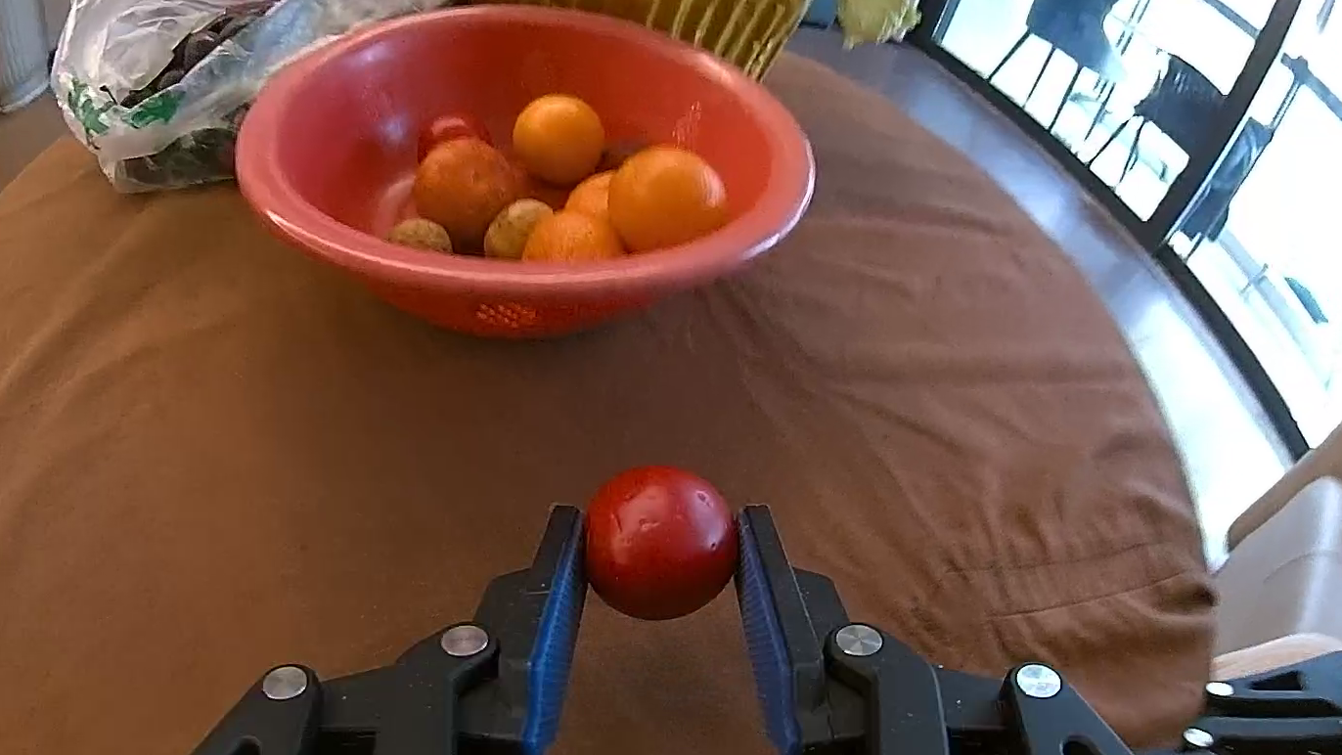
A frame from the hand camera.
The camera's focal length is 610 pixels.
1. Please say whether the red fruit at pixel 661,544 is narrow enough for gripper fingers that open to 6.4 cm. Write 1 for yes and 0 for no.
1
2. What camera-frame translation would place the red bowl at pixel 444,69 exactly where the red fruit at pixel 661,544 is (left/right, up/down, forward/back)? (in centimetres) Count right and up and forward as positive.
[9.4, -16.2, -12.3]
